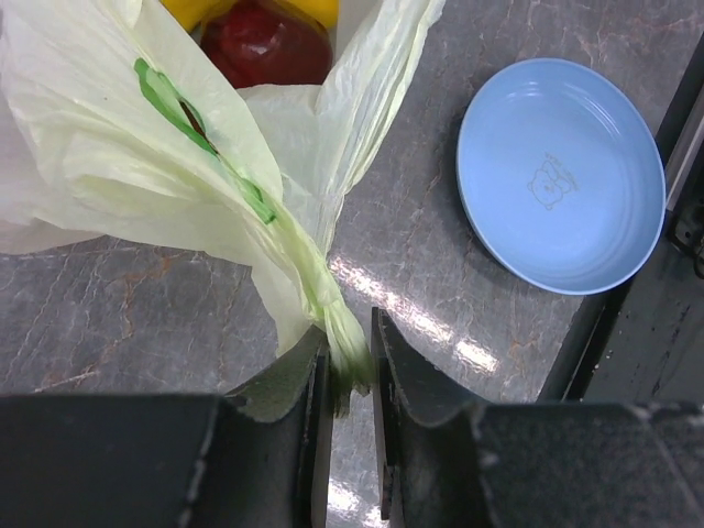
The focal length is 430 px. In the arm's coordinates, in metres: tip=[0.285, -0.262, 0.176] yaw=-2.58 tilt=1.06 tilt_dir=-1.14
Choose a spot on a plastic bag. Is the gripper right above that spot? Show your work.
Plastic bag: at (111, 92)
Spot straight below the gripper: (307, 328)
Gap right in the image ≈ -0.077 m
Gap up in the image ≈ 0.066 m
Image right, in the arm's axes = (cos(yaw), sin(yaw)) = (cos(-2.58), sin(-2.58)) = (-0.846, -0.533)
Image up, in the arm's axes = (-sin(yaw), cos(yaw)) = (0.533, -0.846)
Move = gap right × image right + gap up × image up = -0.077 × (-0.846, -0.533) + 0.066 × (0.533, -0.846) = (0.100, -0.015) m
New position = tip + move = (0.285, -0.262) + (0.100, -0.015) = (0.385, -0.277) m
Length of the move = √(0.100² + (-0.015)²) = 0.101 m
Lined up (within 0.02 m)? 0.101 ≥ 0.02, so no
